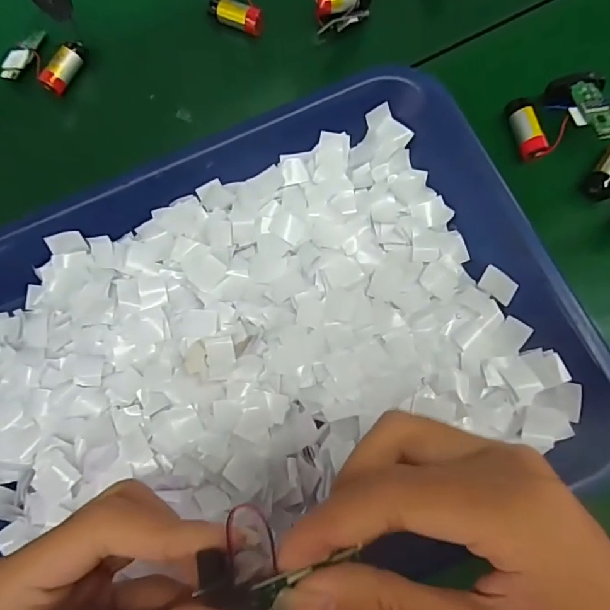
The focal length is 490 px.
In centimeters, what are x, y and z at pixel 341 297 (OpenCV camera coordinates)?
(2.0, -0.4, 26.9)

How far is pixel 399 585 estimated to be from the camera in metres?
0.148

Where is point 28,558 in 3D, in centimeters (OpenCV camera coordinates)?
(-8.7, 8.0, 15.3)

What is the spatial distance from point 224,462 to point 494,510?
0.512 ft

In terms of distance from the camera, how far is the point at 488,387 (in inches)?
9.93

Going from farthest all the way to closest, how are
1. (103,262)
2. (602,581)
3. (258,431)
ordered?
(103,262) > (258,431) > (602,581)

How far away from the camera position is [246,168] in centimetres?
29.0

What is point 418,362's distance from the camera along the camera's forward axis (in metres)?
0.261

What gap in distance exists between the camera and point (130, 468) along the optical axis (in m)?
0.251

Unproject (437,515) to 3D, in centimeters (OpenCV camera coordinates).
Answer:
(3.7, 5.9, 13.6)

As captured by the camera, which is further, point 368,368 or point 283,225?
point 283,225

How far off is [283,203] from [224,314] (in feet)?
0.247

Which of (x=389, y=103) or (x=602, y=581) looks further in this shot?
(x=389, y=103)

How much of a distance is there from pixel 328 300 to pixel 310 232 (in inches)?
1.71

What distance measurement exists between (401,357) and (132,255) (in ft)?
0.537

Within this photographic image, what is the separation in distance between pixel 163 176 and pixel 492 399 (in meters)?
0.216

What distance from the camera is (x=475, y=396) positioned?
9.97 inches

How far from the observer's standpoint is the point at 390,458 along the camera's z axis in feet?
0.584

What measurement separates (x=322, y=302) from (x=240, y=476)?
0.101 meters

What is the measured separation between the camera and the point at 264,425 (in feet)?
0.848

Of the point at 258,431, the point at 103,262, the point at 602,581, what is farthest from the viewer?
the point at 103,262

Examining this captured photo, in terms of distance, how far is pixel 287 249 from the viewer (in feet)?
0.934

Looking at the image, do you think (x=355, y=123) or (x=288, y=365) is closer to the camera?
(x=288, y=365)
